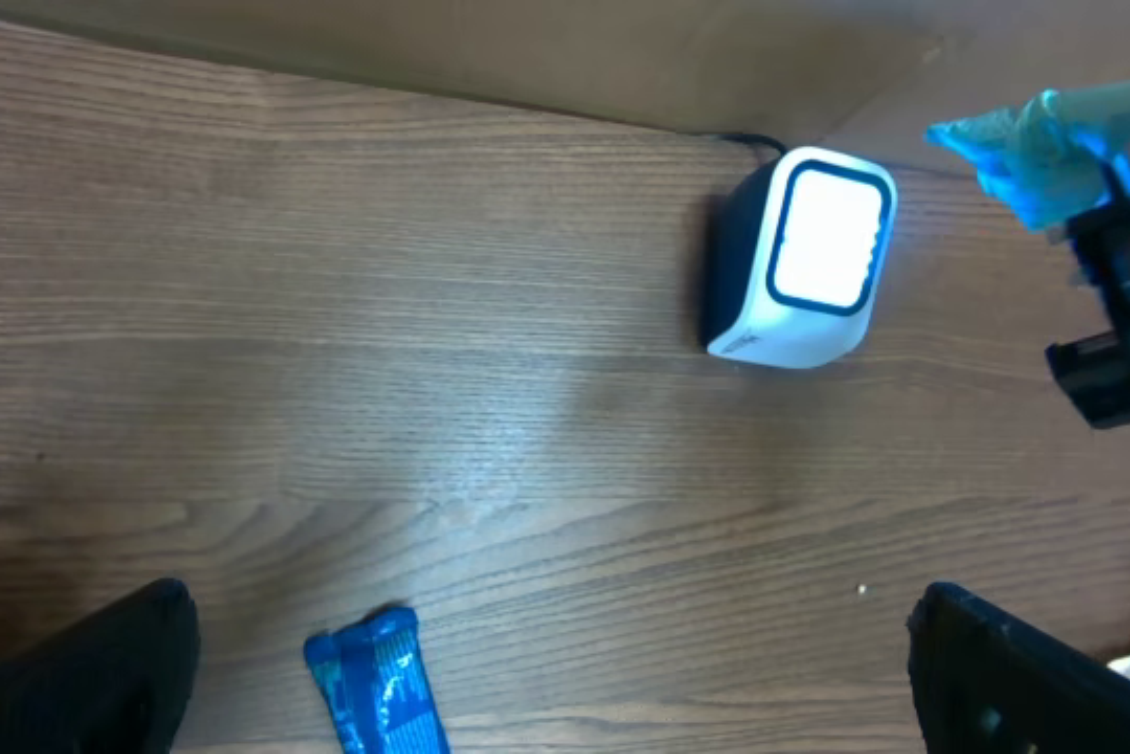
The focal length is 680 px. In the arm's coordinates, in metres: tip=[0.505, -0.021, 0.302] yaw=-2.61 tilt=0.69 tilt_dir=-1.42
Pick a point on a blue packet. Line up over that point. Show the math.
Blue packet: pixel (363, 660)
Spot straight below the gripper: (381, 528)
Offset right in the image ≈ -0.008 m
Offset up in the image ≈ -0.066 m
Image right, in the arm's axes = (cos(yaw), sin(yaw)) = (cos(-2.61), sin(-2.61)) = (-0.862, -0.507)
Image up, in the arm's axes = (-sin(yaw), cos(yaw)) = (0.507, -0.862)
Move = offset right * image right + offset up * image up = -0.008 * (-0.862, -0.507) + (-0.066) * (0.507, -0.862) = (-0.027, 0.061) m
New position = tip + move = (0.505, -0.021) + (-0.027, 0.061) = (0.478, 0.040) m
Distance to move = sqrt((-0.027)^2 + 0.061^2) = 0.067 m
Lined up already (within 0.02 m)? 0.067 >= 0.02, so no
